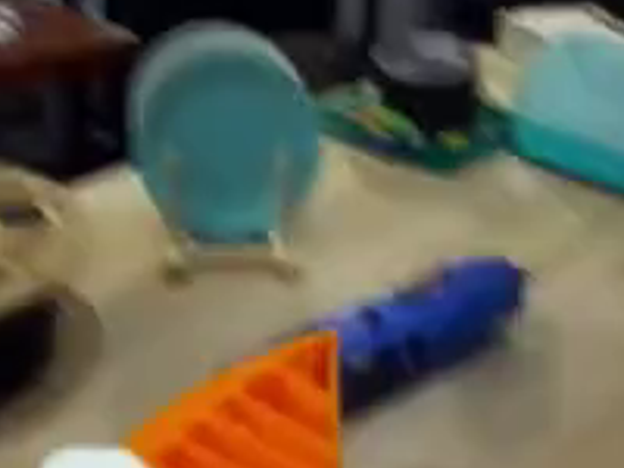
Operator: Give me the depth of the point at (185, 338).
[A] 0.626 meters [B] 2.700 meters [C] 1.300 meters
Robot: A
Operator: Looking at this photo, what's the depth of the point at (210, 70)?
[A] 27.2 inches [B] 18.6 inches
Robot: A
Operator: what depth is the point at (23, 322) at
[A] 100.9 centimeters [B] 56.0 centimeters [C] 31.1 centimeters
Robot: B
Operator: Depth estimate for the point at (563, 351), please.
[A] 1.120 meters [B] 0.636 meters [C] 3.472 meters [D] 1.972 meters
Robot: B
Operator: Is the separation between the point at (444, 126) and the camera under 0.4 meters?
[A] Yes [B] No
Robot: B
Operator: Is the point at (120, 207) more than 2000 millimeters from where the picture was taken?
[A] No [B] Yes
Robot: A
